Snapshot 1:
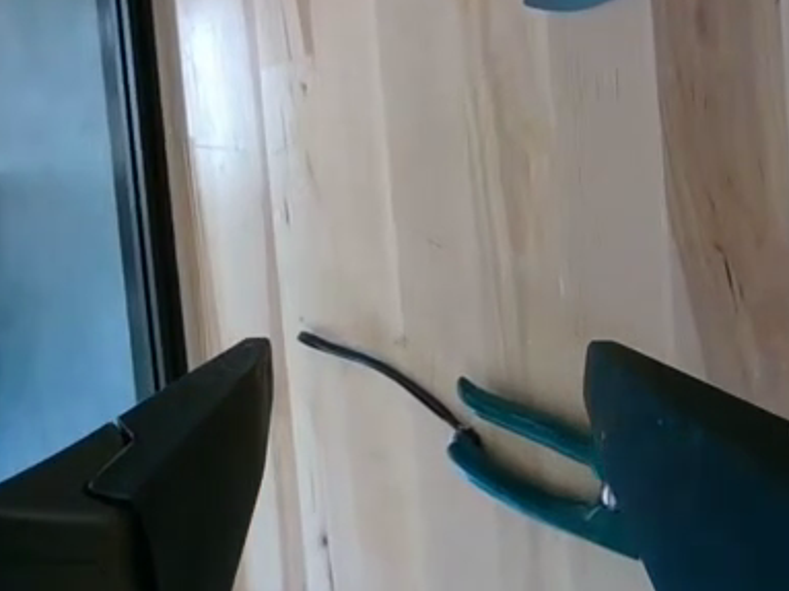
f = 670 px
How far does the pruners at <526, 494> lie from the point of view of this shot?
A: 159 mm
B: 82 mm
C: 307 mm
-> C
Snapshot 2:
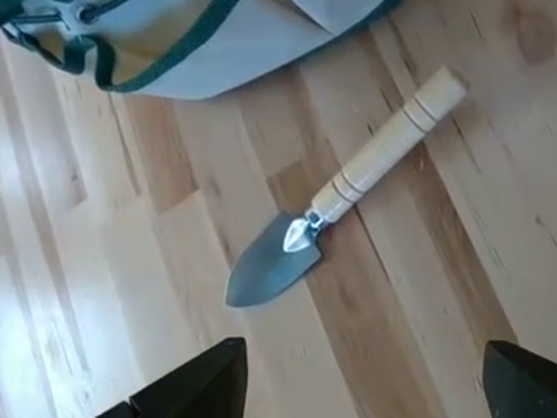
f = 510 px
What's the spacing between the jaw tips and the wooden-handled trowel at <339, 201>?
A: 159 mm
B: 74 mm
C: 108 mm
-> A
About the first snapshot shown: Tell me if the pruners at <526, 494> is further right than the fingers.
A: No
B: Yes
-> B
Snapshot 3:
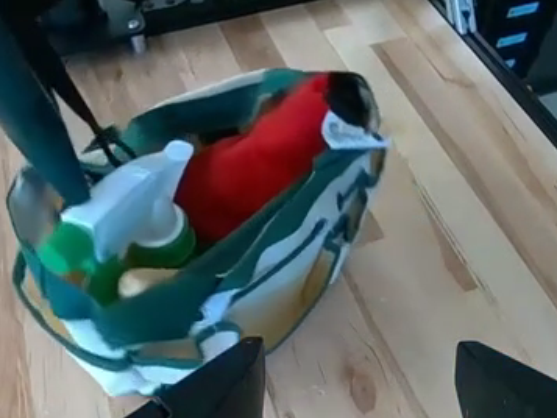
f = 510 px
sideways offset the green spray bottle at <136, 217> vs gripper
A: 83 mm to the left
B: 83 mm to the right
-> A
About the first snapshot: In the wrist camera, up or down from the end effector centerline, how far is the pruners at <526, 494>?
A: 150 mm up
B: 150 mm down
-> B
